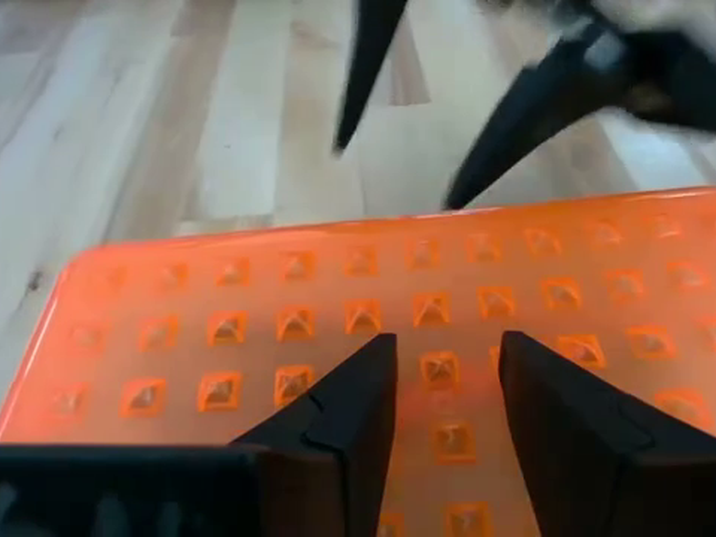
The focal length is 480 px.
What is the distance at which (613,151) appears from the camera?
0.187m

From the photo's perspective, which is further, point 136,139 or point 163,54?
point 163,54

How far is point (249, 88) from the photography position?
0.234 metres

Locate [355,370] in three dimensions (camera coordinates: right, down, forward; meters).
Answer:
(0.000, 0.018, 0.084)

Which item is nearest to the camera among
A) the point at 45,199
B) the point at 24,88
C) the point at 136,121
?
the point at 45,199

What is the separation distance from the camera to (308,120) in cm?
21.7

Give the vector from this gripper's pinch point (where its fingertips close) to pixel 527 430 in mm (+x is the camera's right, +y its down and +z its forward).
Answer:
(9, 9, -23)

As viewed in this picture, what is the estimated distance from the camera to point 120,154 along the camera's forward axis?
21.7 centimetres

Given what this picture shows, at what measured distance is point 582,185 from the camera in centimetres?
17.9

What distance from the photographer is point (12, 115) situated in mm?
240

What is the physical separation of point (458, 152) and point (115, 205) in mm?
138

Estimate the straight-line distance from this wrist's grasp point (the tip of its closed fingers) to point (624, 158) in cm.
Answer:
13.1

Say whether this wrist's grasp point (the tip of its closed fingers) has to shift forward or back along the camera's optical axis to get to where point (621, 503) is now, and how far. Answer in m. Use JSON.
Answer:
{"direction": "back", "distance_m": 0.053}

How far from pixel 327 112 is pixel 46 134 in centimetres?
12.6

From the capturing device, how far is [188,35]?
26.5 centimetres

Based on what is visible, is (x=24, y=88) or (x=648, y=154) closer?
(x=648, y=154)

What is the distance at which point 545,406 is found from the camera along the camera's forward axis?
0.252 ft

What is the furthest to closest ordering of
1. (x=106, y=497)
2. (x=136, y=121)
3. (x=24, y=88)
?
(x=24, y=88)
(x=136, y=121)
(x=106, y=497)

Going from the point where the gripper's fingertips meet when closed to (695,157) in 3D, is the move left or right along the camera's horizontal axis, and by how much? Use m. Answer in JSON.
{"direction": "right", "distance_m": 0.114}

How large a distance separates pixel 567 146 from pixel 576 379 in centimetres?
14.2

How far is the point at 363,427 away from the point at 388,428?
24 mm

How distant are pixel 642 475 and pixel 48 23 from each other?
1.139 ft

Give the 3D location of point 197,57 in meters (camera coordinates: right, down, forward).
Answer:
(-0.080, -0.106, 0.252)

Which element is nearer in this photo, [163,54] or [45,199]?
[45,199]

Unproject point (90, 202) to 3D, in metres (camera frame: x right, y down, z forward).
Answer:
(-0.106, -0.026, 0.203)

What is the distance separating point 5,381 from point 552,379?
0.167 metres

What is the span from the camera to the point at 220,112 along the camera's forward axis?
226 millimetres
